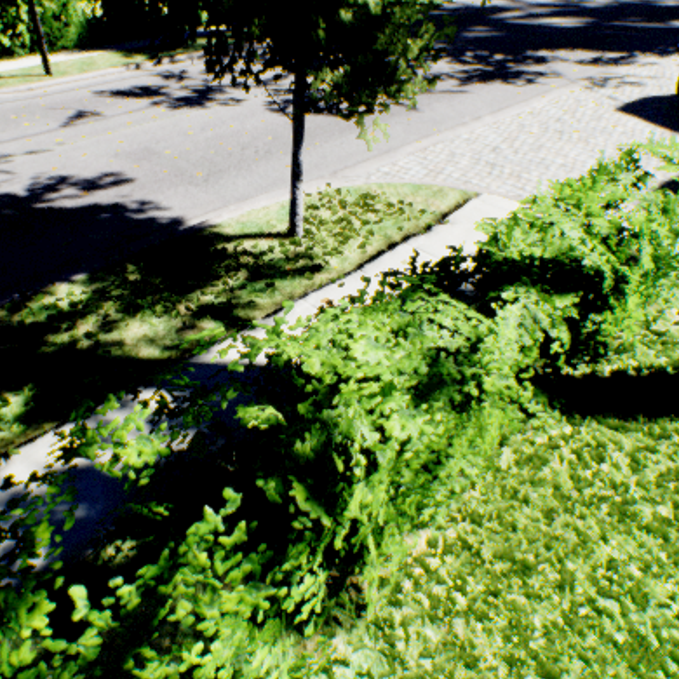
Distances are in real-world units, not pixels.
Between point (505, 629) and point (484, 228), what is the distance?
2940 mm

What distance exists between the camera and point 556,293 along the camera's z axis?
4.18 meters

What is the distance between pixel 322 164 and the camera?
874 centimetres

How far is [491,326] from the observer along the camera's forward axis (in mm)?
3782

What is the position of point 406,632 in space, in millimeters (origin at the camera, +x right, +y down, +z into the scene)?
(340, 1615, 3440)

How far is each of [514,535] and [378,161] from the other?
6.45m

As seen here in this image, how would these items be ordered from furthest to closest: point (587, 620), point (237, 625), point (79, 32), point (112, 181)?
point (79, 32) → point (112, 181) → point (587, 620) → point (237, 625)

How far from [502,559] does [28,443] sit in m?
3.42

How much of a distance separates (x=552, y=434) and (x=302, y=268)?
2.93m

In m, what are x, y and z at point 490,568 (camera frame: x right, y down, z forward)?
(0.88, 1.36, 3.77)

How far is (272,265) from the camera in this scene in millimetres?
6210

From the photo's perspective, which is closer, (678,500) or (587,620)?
(587,620)

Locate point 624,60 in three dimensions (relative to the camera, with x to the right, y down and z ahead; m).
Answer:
(7.15, -7.19, 14.54)

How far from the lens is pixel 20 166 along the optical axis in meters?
8.40

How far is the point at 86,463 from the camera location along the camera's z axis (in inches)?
159

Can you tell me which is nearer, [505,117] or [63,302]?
[63,302]

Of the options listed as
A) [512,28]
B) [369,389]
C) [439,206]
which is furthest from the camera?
[512,28]

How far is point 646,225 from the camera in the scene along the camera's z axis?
4.94 m

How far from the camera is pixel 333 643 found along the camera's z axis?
134 inches

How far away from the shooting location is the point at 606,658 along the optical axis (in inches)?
136

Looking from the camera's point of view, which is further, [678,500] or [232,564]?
[678,500]

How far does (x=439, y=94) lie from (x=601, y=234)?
323 inches

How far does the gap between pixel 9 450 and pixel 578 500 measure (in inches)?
160
